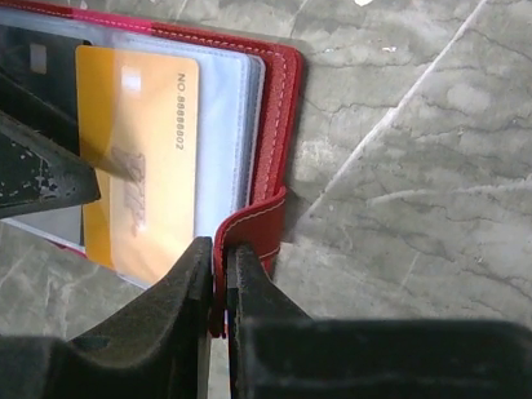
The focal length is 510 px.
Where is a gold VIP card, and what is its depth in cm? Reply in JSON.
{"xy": [137, 96], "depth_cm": 17.6}
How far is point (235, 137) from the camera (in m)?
0.158
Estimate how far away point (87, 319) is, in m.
0.241
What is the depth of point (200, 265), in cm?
12.6
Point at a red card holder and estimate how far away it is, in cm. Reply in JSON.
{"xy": [255, 225], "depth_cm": 15.0}
